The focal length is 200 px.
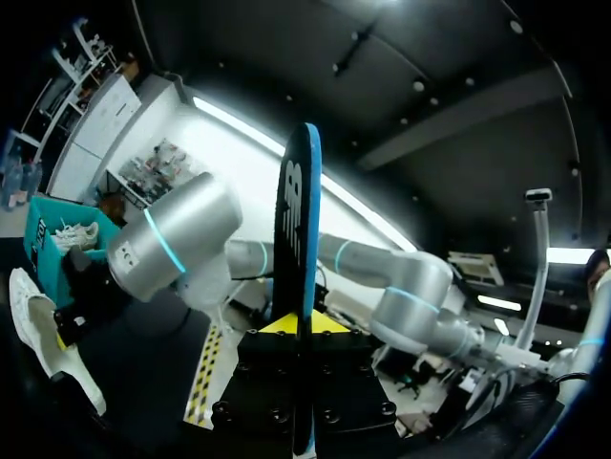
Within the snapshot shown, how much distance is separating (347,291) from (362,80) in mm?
3295

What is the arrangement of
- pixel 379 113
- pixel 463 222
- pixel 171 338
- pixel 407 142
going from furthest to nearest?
pixel 463 222
pixel 379 113
pixel 407 142
pixel 171 338

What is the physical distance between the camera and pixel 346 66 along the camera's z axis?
1620 millimetres

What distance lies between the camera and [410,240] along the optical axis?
10.943 feet

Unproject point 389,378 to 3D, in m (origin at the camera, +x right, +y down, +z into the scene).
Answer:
(1.625, 2.838, 3.023)

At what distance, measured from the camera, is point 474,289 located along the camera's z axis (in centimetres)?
359.8

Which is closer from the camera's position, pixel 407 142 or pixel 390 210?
pixel 407 142

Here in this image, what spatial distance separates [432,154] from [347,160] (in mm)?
1432

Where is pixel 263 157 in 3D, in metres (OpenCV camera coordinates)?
(-0.717, -1.292, 3.122)

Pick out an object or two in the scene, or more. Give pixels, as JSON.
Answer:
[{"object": "insole", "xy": [297, 250]}]

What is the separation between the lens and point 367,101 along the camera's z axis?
2068 mm

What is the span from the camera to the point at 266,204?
3.12 m

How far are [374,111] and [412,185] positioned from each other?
1.53 meters

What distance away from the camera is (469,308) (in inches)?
162.66

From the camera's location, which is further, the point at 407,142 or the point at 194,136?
the point at 194,136

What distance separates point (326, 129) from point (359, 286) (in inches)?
110.97

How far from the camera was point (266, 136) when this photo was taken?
103.93 inches

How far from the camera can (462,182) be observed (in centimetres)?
225.6
